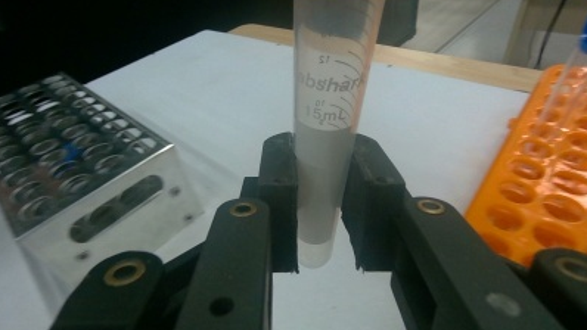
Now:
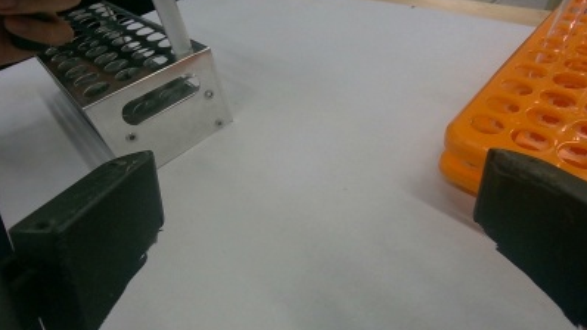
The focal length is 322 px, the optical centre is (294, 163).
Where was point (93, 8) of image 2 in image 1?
[48, 82]
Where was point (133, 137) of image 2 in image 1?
[84, 256]
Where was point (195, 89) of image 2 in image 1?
[159, 187]
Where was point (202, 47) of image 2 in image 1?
[165, 145]
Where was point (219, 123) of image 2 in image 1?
[188, 217]
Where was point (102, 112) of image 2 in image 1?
[43, 238]
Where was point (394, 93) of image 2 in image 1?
hidden
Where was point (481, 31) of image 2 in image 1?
[461, 95]
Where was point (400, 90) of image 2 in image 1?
hidden
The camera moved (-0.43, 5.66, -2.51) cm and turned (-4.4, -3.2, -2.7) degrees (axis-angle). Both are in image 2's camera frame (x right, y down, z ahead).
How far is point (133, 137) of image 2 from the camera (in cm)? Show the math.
Same point in image 1: (84, 256)
Lens distortion: small
With the camera's turn undone = (84, 256) rotated by (4.4, 3.2, 2.7) degrees = (109, 218)
Shift in y = 218 - 137 = 81 px
Pixels from centre = 218 - 163 = 55 px
Depth = (focal length × move down - pixels from centre × move ahead) / shift = (322 × 5.66 - 55 × (-2.51)) / 81 = (1822.52 - (-138.05)) / 81 = 1960.57 / 81 = 24.2 cm
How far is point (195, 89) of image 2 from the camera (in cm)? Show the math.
Same point in image 1: (159, 187)
Lens distortion: small
With the camera's turn undone = (159, 187) rotated by (4.4, 3.2, 2.7) degrees = (180, 156)
Shift in y = 156 - 89 = 67 px
Pixels from centre = 156 - 163 = -7 px
Depth = (focal length × move down - pixels from centre × move ahead) / shift = (322 × 5.66 - (-7) × (-2.51)) / 67 = (1822.52 - 17.57) / 67 = 1804.95 / 67 = 26.9 cm
